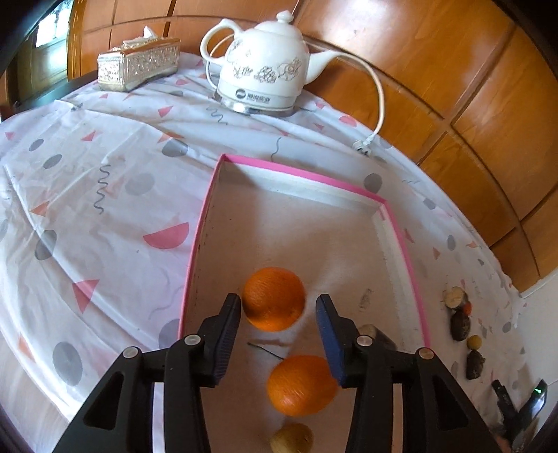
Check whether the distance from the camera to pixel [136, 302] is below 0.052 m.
no
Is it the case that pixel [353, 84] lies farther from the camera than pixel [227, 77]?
yes
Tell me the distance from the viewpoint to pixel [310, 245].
0.187 m
